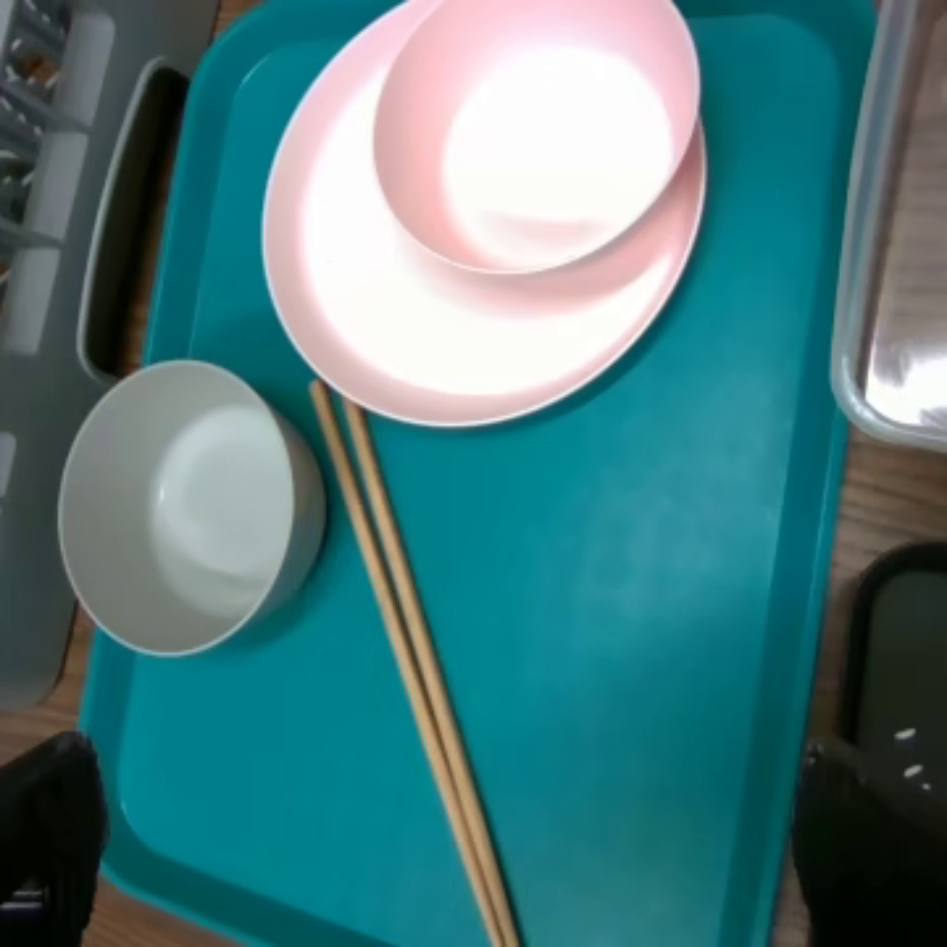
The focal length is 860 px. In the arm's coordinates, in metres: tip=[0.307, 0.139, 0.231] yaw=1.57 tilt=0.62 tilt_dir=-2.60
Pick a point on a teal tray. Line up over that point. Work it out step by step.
Teal tray: pixel (619, 522)
Going straight down, the gripper lands at: (668, 621)
Gap right in the image ≈ -0.017 m
Gap up in the image ≈ 0.037 m
Image right, in the arm's axes = (cos(yaw), sin(yaw)) = (cos(1.57), sin(1.57)) = (0.001, 1.000)
Image up, in the arm's axes = (-sin(yaw), cos(yaw)) = (-1.000, 0.001)
Move = gap right × image right + gap up × image up = -0.017 × (0.001, 1.000) + 0.037 × (-1.000, 0.001) = (-0.037, -0.017) m
Target = tip + move = (0.307, 0.139) + (-0.037, -0.017) = (0.270, 0.122) m
Distance to move = √((-0.037)² + (-0.017)²) = 0.041 m
Lined up before the move (within 0.02 m)? 0.041 ≥ 0.02, so no
